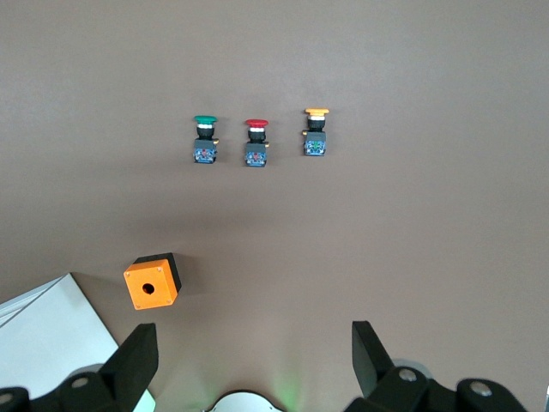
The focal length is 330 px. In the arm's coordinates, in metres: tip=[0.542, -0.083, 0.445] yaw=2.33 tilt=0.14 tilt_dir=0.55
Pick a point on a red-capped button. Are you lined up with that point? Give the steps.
Red-capped button: at (252, 122)
Spot straight below the gripper: (275, 176)
Offset right in the picture ≈ -0.036 m
Offset up in the picture ≈ 0.096 m
Picture right, in the arm's axes = (cos(yaw), sin(yaw)) = (cos(2.33), sin(2.33)) = (-0.688, 0.725)
Picture up, in the arm's axes = (-sin(yaw), cos(yaw)) = (-0.725, -0.688)
Move = offset right · picture right + offset up · picture up = -0.036 · (-0.688, 0.725) + 0.096 · (-0.725, -0.688) = (-0.045, -0.092) m
Goal = tip + move = (0.542, -0.083) + (-0.045, -0.092) = (0.497, -0.175) m
Length of the move = √((-0.045)² + (-0.092)²) = 0.102 m
Lined up (within 0.02 m)? 0.102 ≥ 0.02, so no
